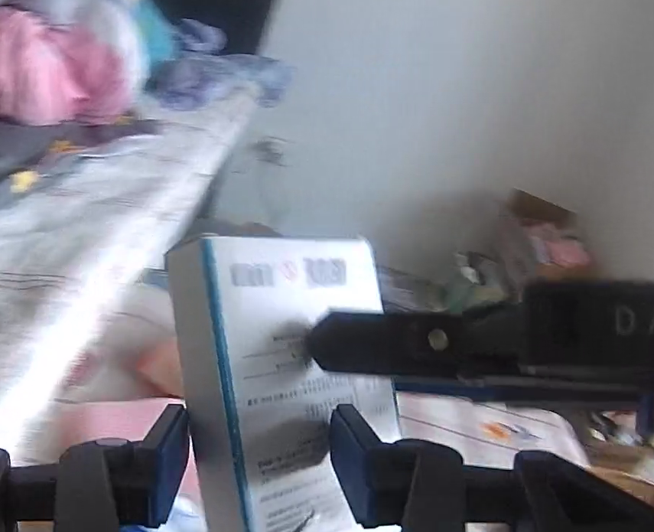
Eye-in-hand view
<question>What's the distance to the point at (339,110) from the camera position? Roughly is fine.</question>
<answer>188 cm.</answer>
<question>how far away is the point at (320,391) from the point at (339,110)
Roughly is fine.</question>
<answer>181 cm.</answer>
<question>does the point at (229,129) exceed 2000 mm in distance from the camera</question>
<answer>No.</answer>
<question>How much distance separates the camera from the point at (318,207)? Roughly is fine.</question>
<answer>202 cm.</answer>
